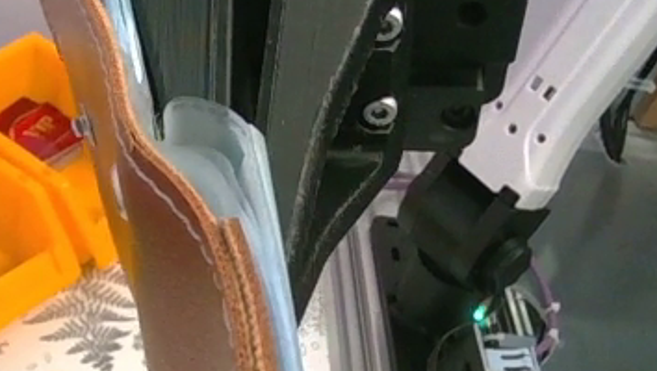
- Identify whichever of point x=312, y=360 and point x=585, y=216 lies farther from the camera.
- Point x=585, y=216
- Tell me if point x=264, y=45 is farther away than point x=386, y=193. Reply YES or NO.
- NO
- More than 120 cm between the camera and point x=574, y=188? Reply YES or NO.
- NO
